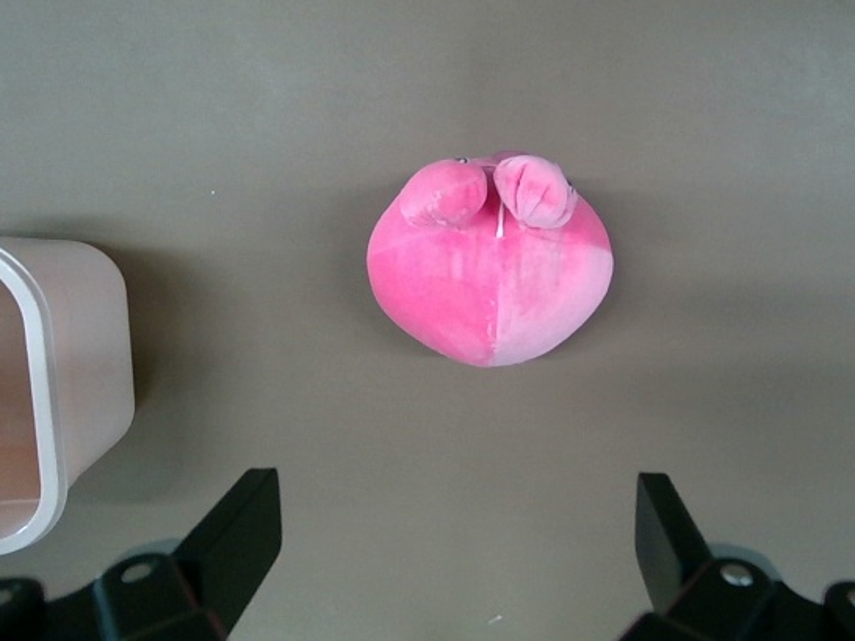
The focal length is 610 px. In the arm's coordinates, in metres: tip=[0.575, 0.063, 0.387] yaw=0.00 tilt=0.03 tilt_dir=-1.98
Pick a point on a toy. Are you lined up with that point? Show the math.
Toy: pixel (490, 265)
Where the gripper would land: (490, 301)
Offset right in the picture ≈ 0.001 m
Offset up in the picture ≈ 0.025 m
Picture right, in the arm's axes = (cos(yaw), sin(yaw)) = (cos(0.00), sin(0.00)) = (1.000, 0.000)
Picture up, in the arm's axes = (-sin(yaw), cos(yaw)) = (0.000, 1.000)
Move = offset right × picture right + offset up × picture up = 0.001 × (1.000, 0.000) + 0.025 × (0.000, 1.000) = (0.001, 0.025) m
Goal = tip + move = (0.575, 0.063) + (0.001, 0.025) = (0.576, 0.088) m
Distance to move = √(0.001² + 0.025²) = 0.025 m
Lined up (within 0.02 m)? 0.025 ≥ 0.02, so no
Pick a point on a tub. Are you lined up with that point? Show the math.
Tub: pixel (63, 361)
Where the gripper would land: (490, 301)
Offset right in the picture ≈ -0.309 m
Offset up in the picture ≈ -0.043 m
Picture right, in the arm's axes = (cos(yaw), sin(yaw)) = (cos(0.00), sin(0.00)) = (1.000, 0.000)
Picture up, in the arm's axes = (-sin(yaw), cos(yaw)) = (0.000, 1.000)
Move = offset right × picture right + offset up × picture up = -0.309 × (1.000, 0.000) + (-0.043) × (0.000, 1.000) = (-0.309, -0.043) m
Goal = tip + move = (0.575, 0.063) + (-0.309, -0.043) = (0.266, 0.020) m
Distance to move = √((-0.309)² + (-0.043)²) = 0.312 m
Lined up (within 0.02 m)? 0.312 ≥ 0.02, so no
